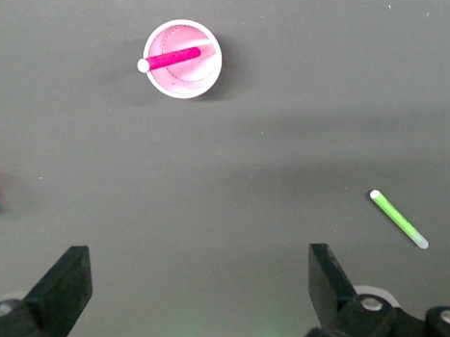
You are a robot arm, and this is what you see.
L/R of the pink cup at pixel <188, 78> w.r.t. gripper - left
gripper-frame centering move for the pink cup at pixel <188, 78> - left 4.1 centimetres, up 10.0 centimetres
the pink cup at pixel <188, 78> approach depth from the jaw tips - 37.1 centimetres
